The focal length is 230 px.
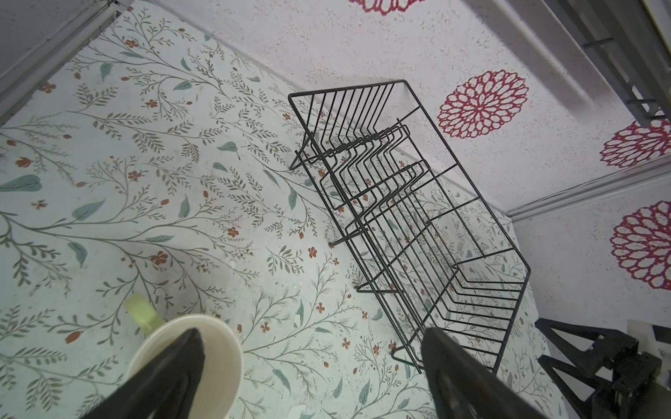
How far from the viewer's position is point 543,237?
74.9 centimetres

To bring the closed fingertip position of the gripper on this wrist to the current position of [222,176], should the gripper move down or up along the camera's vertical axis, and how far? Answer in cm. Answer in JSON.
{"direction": "up", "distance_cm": 9.5}

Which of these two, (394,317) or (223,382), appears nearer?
(223,382)

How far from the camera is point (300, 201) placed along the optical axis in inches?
16.02

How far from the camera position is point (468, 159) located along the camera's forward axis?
670 mm

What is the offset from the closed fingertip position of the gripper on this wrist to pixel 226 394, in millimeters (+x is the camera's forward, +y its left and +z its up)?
(99, 71, -92)

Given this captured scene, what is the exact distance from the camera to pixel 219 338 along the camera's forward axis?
20.2 cm

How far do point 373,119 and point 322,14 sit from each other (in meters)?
0.25

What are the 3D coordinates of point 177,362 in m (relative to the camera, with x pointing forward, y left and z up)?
(0.083, 0.049, -0.052)

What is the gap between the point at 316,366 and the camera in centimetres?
32.1

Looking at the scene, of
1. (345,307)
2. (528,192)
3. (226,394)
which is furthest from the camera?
(528,192)

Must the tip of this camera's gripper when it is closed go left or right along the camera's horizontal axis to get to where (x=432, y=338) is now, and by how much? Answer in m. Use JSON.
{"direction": "right", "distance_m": 0.040}

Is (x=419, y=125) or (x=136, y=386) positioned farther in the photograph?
(x=419, y=125)

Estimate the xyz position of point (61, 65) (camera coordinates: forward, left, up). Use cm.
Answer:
(30.8, 33.4, 17.7)

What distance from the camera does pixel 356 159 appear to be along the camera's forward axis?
1.597 feet

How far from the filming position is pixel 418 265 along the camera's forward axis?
1.616 feet

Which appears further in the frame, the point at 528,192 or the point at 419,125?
the point at 528,192

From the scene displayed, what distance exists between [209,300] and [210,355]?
3.60 inches

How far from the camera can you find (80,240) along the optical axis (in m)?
0.25

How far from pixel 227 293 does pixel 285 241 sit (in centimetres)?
10.7

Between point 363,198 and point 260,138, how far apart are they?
0.23 m

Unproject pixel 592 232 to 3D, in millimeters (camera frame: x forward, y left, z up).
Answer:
(658, -779, -66)

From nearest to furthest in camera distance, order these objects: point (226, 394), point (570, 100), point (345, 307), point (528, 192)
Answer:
1. point (226, 394)
2. point (345, 307)
3. point (570, 100)
4. point (528, 192)

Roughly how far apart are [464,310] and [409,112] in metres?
0.44

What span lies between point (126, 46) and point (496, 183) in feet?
3.11

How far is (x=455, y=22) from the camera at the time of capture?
0.42m

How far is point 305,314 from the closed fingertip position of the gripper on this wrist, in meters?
0.26
